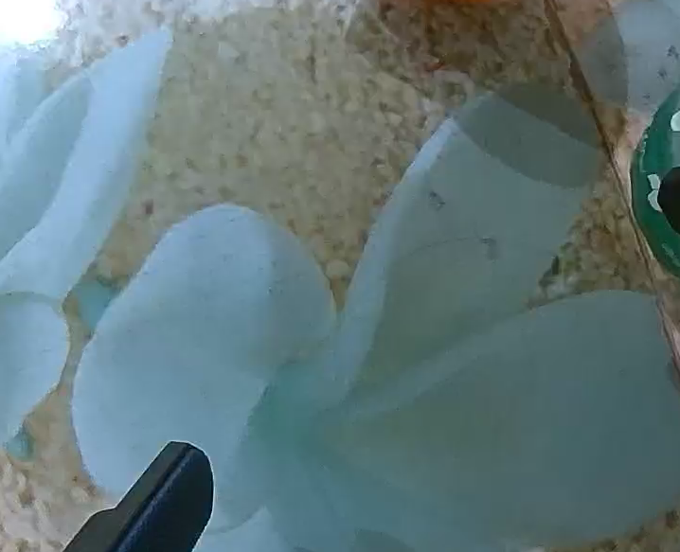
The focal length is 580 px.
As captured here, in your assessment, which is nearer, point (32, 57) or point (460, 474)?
point (460, 474)

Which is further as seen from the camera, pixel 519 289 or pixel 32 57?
pixel 32 57

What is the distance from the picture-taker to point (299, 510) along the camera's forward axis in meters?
0.151

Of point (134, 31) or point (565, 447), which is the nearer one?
point (565, 447)

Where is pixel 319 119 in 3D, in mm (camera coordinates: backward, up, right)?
(-161, 44, -7)

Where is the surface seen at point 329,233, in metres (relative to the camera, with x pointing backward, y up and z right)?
(-0.158, 0.011, -0.003)

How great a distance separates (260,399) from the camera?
15.5 centimetres

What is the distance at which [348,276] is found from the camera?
0.512 ft

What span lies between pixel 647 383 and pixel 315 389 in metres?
0.093

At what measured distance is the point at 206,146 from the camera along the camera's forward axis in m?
0.163

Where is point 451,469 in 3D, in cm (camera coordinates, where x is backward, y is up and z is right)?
(-14.9, -5.2, 2.9)

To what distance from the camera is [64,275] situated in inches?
6.43

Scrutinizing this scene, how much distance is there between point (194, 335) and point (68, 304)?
0.141 ft

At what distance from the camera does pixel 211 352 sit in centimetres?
15.7

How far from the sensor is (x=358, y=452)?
0.497 ft

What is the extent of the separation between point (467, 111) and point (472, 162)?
0.051 feet

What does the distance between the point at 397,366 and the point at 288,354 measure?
2.9 centimetres

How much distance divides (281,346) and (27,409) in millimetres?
87

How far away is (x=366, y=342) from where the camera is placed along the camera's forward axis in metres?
0.154

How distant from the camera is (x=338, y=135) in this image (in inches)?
6.31

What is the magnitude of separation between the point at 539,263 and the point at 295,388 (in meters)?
0.075
